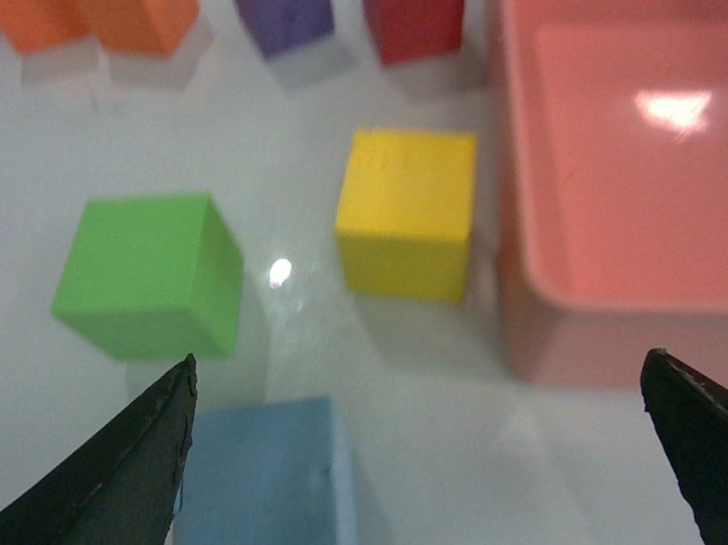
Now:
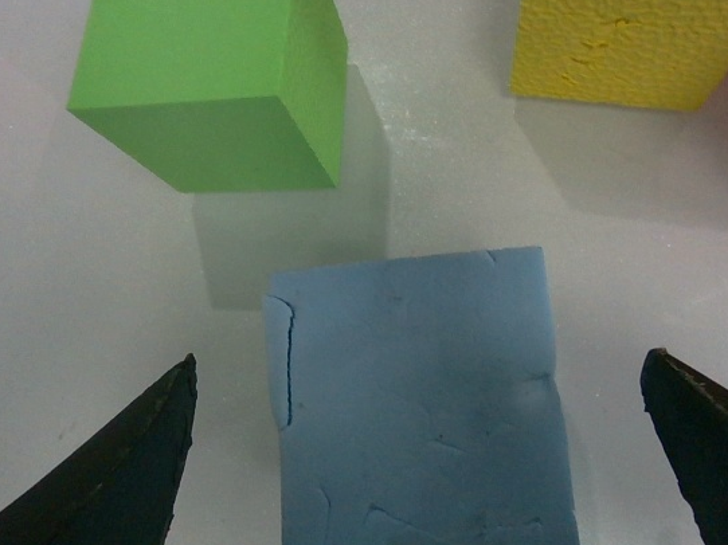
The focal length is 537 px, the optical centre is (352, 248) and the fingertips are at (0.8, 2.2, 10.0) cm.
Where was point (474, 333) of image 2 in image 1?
[290, 451]
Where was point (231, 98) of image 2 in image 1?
[159, 309]
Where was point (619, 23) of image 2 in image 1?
[395, 259]
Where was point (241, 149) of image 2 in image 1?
[164, 335]
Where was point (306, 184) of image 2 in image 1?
[210, 356]
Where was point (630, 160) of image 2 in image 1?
[425, 335]
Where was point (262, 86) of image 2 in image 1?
[178, 302]
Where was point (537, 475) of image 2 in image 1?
[320, 530]
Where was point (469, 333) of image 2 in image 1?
[287, 450]
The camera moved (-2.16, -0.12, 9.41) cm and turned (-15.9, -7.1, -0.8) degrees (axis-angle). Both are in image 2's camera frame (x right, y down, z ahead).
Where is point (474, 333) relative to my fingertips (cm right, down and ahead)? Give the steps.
In image 1: (290, 451)
Lens distortion: small
Corrected for the turn = (290, 451) rotated by (15.9, 7.1, 0.8) degrees = (357, 292)
Shift in x = 357 - 474 = -117 px
Pixels from centre = 357 - 352 = 5 px
Depth = (focal length × move right - pixels from centre × move ahead) / shift = (537 × (-2.16) - 5 × 9.41) / (-117) = (-1159.92 - 47.05) / (-117) = -1206.97 / (-117) = 10.3 cm
Right of the camera = (x - centre x) × depth / focal length = (474 - 352) × 10.3 / 537 = 2.3 cm
Down from the camera = (y - centre y) × depth / focal length = (333 - 248) × 10.3 / 537 = 1.6 cm
Offset = (right, down, depth) - fingertips = (2.3, 1.6, 10.3) - (0.8, 2.2, 10.0) = (1.5, -0.6, 0.3) cm
Between the fingers? maybe
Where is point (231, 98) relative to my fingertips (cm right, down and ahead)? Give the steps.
In image 1: (159, 309)
Lens distortion: small
Corrected for the turn = (159, 309) rotated by (15.9, 7.1, 0.8) degrees = (231, 157)
Shift in y = 157 - 98 = 59 px
Pixels from centre = 157 - 248 = -91 px
Depth = (focal length × move down - pixels from centre × move ahead) / shift = (537 × (-0.12) - (-91) × 9.41) / 59 = (-64.44 - (-856.31)) / 59 = 791.87 / 59 = 13.4 cm
Right of the camera = (x - centre x) × depth / focal length = (231 - 352) × 13.4 / 537 = -3.0 cm
Down from the camera = (y - centre y) × depth / focal length = (98 - 248) × 13.4 / 537 = -3.7 cm
Offset = (right, down, depth) - fingertips = (-3.0, -3.7, 13.4) - (0.8, 2.2, 10.0) = (-3.8, -5.9, 3.4) cm
Between the fingers? no
